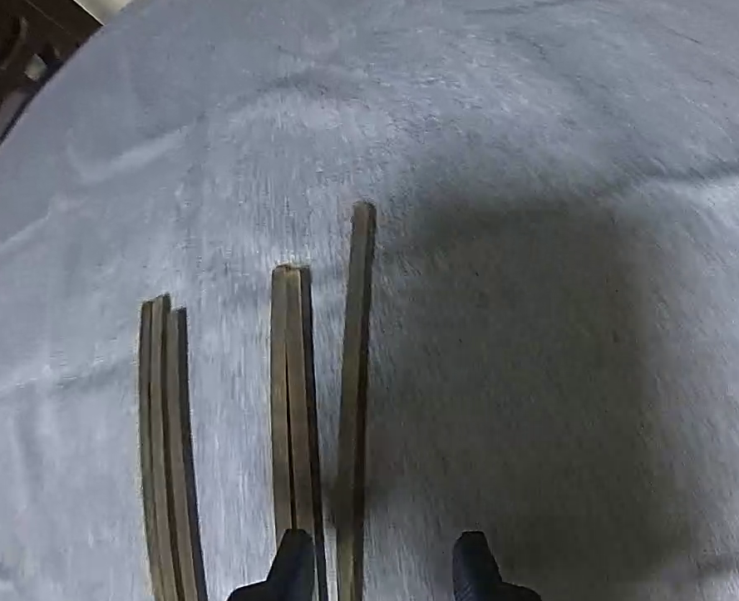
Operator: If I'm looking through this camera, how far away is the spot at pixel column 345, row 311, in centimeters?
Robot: Roughly 15.5 cm from the viewpoint.
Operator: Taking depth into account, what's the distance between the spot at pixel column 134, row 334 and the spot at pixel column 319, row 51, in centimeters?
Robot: Somewhere around 14.6 cm.
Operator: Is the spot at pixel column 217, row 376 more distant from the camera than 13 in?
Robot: Nope.
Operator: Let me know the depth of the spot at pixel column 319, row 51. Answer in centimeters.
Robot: Roughly 21.3 cm from the viewpoint.
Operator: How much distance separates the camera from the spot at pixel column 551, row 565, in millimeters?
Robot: Its depth is about 106 mm.
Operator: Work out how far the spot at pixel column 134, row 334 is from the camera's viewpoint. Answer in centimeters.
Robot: Somewhere near 19.1 cm.
